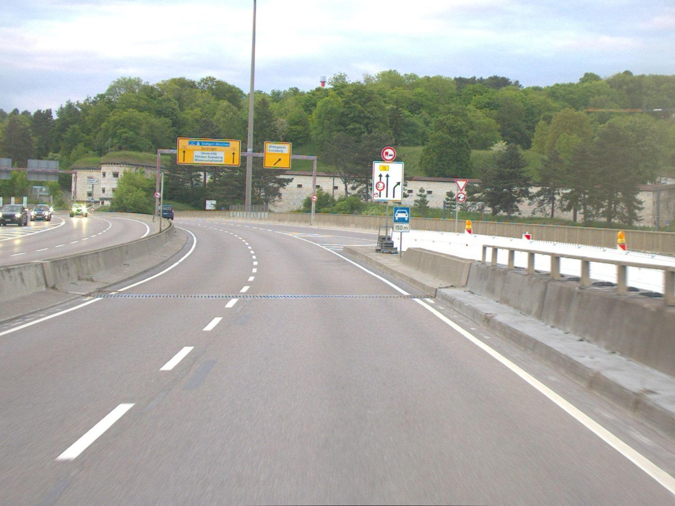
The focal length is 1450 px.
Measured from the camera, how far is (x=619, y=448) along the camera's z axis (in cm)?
1023

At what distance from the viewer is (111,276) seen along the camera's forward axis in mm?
37449

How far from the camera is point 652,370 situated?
14.0m

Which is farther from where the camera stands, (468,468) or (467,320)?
(467,320)

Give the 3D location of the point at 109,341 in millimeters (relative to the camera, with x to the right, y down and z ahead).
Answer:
(-3045, 1171, 19356)

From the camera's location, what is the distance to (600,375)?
13.7 m

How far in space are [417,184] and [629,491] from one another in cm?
4990

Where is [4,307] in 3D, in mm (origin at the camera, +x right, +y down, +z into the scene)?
(-5584, 913, 24365)

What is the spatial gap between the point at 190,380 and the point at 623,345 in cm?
491

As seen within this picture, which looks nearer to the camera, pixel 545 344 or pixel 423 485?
pixel 423 485

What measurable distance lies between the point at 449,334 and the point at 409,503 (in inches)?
499

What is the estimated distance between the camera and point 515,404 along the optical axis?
13.0 meters

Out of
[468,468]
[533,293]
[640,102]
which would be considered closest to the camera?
[468,468]

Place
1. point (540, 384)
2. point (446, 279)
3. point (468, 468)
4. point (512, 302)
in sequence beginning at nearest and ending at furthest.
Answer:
point (468, 468)
point (540, 384)
point (512, 302)
point (446, 279)

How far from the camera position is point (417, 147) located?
5855 cm

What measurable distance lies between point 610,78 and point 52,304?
645 inches

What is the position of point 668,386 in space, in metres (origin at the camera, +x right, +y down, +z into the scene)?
(2.89, 1.16, 12.59)

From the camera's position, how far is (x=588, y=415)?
39.3ft

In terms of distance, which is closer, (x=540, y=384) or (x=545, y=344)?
(x=540, y=384)

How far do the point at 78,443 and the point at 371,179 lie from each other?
159ft

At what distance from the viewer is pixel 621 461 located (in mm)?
9582

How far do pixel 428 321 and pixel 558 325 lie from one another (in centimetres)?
372

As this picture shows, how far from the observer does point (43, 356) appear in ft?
56.2
